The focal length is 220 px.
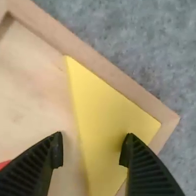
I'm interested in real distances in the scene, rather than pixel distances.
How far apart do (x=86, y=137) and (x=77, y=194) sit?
0.04 metres

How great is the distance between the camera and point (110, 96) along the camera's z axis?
5.18 inches

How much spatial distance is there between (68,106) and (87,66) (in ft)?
0.08

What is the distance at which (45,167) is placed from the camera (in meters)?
0.10

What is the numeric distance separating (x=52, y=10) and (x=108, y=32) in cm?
3.4

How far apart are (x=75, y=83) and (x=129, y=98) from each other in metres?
0.04

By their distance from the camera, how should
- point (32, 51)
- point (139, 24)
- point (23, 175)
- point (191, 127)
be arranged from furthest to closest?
point (191, 127) → point (139, 24) → point (32, 51) → point (23, 175)

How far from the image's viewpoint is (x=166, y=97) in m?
0.15

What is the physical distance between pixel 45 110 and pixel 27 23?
0.151 feet

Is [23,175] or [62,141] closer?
[23,175]

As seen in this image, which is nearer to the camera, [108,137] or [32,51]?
[32,51]

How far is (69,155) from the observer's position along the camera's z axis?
0.13 metres

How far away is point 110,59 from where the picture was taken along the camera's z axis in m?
0.13

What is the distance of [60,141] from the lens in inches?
4.74

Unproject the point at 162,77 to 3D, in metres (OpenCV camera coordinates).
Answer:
(0.041, -0.013, 0.149)

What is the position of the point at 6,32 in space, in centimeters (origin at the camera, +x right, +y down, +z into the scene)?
(-4.5, -3.3, 10.8)

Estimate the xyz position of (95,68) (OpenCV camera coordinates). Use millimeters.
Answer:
(-1, -17, 125)

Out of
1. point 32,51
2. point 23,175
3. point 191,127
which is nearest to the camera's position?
point 23,175

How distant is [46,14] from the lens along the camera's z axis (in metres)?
0.11

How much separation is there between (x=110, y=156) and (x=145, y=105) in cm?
3.8

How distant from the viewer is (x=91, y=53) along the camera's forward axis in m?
0.12

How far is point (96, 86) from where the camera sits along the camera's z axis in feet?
0.42
